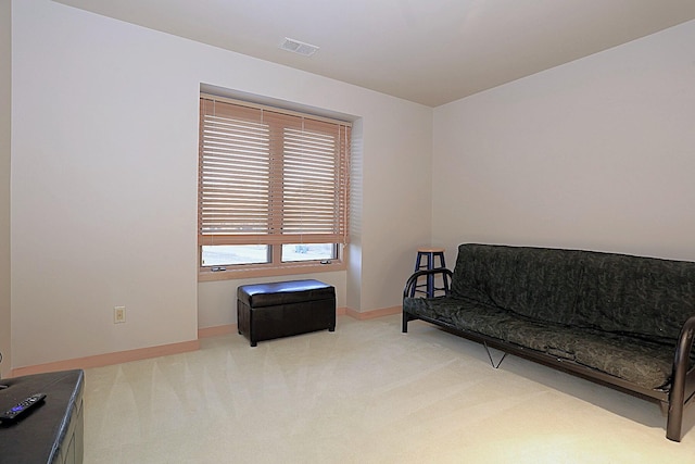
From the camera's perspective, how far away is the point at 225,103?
3.49 m

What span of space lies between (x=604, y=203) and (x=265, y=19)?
3103 mm

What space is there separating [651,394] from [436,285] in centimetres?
268

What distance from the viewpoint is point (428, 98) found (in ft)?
14.4

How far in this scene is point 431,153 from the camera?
15.7 ft

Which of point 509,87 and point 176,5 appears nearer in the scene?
point 176,5

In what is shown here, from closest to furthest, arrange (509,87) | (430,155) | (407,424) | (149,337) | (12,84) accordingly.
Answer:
1. (407,424)
2. (12,84)
3. (149,337)
4. (509,87)
5. (430,155)

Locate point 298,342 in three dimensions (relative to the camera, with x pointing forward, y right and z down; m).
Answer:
(3.38, -0.45, 1.01)

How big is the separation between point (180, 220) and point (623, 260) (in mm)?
3484

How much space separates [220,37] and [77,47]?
1007 mm

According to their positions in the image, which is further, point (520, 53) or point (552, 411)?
point (520, 53)

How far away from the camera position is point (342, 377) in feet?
8.70

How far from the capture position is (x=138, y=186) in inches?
115

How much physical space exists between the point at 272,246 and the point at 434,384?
2.19m

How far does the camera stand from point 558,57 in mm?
3248

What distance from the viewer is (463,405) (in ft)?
7.45

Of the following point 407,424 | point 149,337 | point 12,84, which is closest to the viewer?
point 407,424

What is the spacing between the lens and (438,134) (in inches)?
185

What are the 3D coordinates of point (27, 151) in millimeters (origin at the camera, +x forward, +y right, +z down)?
(2512, -2167, -545)

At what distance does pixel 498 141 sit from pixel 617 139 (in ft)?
3.70

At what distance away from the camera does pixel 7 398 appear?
1355 millimetres

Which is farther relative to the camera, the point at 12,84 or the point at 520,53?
the point at 520,53

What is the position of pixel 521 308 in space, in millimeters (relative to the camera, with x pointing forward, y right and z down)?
(3193, 1502, 655)
